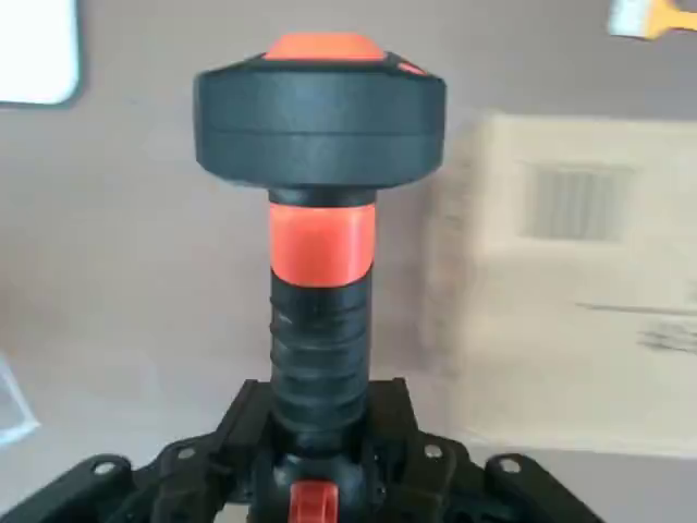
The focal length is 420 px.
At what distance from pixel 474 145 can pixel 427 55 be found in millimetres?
240

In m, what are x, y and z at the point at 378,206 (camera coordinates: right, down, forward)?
(0.030, -0.067, 0.475)

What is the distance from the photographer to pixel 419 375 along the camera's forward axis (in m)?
0.507

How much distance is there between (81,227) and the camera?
49.8cm

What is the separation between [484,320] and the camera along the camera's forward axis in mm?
253

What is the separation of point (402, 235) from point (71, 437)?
50.5cm

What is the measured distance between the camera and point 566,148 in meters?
0.233

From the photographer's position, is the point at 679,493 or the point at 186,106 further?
the point at 679,493

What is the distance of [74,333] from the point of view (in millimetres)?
523

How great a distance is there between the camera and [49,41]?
45.9 cm

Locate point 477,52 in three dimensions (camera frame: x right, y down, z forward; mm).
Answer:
(132, -225, 441)

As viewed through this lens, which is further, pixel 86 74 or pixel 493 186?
pixel 86 74

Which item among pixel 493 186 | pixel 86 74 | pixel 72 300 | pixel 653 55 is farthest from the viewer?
pixel 72 300

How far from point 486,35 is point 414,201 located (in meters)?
0.186

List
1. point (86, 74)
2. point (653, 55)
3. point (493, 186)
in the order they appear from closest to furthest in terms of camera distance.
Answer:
point (493, 186) → point (653, 55) → point (86, 74)

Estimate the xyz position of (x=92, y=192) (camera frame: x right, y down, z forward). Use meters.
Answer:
(-0.304, -0.086, 0.489)

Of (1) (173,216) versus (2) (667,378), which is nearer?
(2) (667,378)

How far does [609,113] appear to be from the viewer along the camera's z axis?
444 millimetres

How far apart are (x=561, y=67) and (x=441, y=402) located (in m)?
0.398

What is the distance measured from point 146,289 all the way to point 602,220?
477 millimetres

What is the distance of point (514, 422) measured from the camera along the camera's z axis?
0.261 metres

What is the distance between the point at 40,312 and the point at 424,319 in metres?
0.470

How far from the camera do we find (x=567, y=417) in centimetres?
25.9
